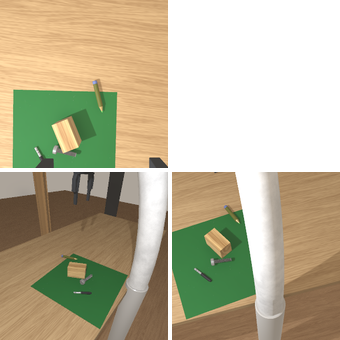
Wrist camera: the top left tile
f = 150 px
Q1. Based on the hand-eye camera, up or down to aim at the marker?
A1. up

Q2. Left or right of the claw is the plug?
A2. left

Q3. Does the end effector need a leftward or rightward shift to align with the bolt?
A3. left

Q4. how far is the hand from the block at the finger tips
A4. around 26.0 centimetres

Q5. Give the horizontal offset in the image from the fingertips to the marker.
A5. 0.8 centimetres to the left

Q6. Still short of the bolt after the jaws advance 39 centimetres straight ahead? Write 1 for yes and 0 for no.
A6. 0

